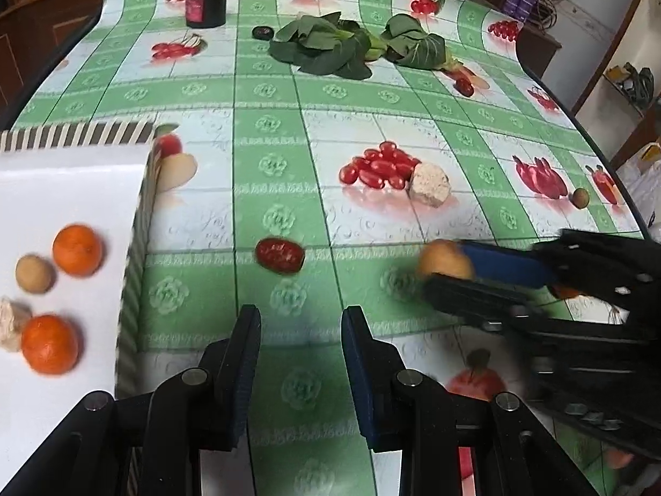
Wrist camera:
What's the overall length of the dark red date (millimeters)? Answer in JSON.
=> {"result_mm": 29}
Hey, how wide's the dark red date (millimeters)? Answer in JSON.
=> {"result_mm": 20}
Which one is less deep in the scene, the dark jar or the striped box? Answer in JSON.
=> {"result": "striped box"}
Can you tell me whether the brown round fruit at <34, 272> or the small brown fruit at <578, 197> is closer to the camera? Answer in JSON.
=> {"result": "brown round fruit"}
